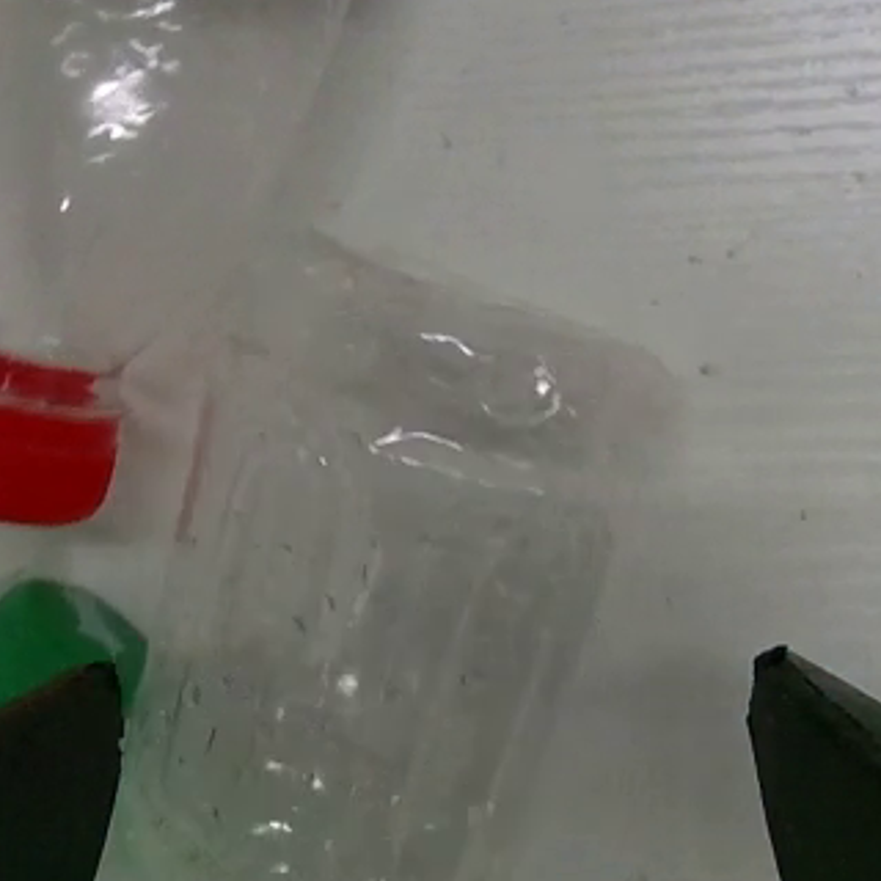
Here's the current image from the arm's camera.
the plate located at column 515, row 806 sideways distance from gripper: not visible
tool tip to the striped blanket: not in view
